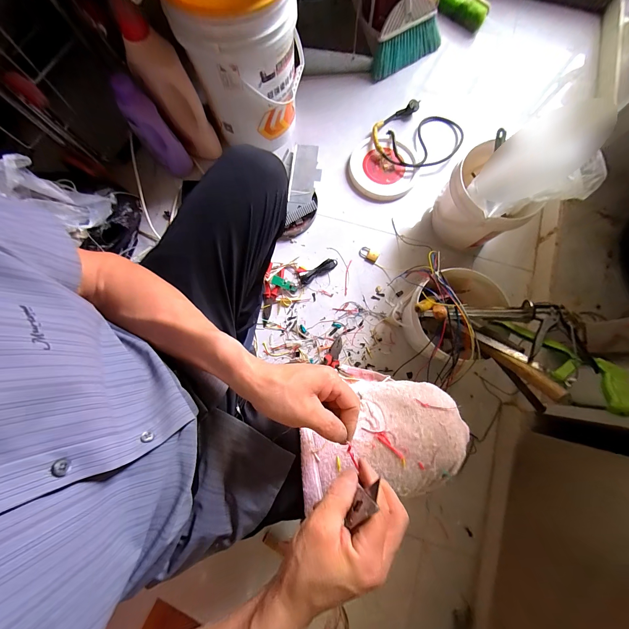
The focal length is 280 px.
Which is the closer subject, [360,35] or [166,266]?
[166,266]

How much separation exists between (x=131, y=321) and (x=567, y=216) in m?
1.11

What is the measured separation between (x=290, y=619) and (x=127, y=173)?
1.13 m

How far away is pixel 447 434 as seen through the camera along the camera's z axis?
0.36m

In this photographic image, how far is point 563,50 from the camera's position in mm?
1227

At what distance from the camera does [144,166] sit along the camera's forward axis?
900 millimetres

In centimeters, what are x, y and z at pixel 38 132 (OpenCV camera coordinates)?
(-69.9, -45.9, 70.6)

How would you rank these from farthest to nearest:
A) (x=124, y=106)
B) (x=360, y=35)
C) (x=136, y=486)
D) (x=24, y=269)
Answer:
(x=360, y=35) > (x=124, y=106) > (x=136, y=486) > (x=24, y=269)

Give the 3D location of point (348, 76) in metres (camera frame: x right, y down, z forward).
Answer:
(0.122, -0.860, 1.008)

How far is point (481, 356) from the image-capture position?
64.0 centimetres

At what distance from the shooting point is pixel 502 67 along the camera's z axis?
132.0cm

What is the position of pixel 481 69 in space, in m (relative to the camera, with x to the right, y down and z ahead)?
(0.801, -1.173, 1.337)

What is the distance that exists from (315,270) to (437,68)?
1297 mm

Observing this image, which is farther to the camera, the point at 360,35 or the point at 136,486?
the point at 360,35

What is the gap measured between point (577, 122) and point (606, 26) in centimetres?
30.3

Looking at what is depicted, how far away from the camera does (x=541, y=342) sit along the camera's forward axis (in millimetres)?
577

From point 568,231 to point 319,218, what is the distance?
725 millimetres

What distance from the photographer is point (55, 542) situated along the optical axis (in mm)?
177

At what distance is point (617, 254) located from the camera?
77.9 cm

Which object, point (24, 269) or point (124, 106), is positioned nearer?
point (24, 269)

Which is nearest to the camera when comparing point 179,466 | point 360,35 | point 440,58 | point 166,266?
point 179,466

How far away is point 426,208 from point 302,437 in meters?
0.89

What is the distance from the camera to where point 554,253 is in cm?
80.4
